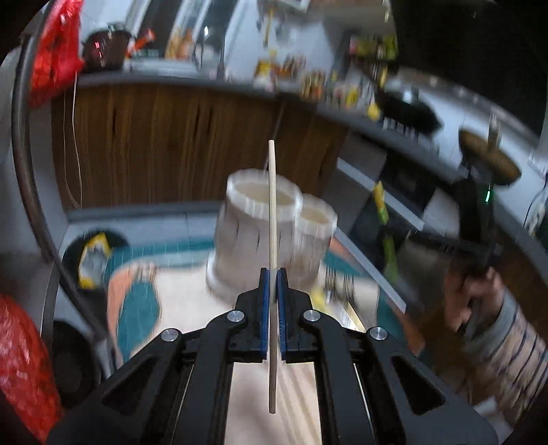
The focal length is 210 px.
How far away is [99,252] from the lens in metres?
0.532

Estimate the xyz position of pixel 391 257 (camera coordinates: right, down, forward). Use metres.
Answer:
(0.159, 0.044, 0.246)

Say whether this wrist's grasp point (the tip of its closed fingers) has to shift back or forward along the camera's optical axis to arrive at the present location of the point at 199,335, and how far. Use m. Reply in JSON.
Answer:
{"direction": "back", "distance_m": 0.059}

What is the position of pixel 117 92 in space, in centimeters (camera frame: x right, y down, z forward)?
(-66.0, -56.9, 58.4)

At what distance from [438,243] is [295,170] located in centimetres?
84.4

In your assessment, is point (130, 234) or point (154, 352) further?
point (130, 234)

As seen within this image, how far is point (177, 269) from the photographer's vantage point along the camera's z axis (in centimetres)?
27.7

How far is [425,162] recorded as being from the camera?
1.421 ft

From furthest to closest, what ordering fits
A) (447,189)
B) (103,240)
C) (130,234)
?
(130,234), (103,240), (447,189)

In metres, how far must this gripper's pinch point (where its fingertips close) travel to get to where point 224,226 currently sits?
0.109

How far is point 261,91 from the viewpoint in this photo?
2.905ft

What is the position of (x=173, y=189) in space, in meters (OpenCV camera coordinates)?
(-0.520, -0.190, 1.028)

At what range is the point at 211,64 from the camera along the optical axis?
3.560 feet

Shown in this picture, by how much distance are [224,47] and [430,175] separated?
1.483 metres

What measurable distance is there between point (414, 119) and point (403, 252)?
1.800 ft

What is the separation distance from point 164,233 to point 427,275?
1.174m

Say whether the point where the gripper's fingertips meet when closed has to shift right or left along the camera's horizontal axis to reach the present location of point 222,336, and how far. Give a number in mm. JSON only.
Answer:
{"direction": "left", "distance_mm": 17}

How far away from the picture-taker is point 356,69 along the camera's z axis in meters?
1.113

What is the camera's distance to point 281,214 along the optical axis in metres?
0.205

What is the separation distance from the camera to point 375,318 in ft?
0.990

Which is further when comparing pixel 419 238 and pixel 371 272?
pixel 371 272

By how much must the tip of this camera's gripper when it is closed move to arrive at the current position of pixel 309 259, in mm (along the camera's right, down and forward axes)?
(52, 12, 150)

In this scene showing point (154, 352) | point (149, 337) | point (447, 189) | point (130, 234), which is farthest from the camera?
point (130, 234)

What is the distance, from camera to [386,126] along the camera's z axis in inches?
20.38

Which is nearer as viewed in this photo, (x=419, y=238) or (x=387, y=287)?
(x=419, y=238)

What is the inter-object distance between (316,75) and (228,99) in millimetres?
699

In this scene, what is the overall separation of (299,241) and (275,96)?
3.096 feet
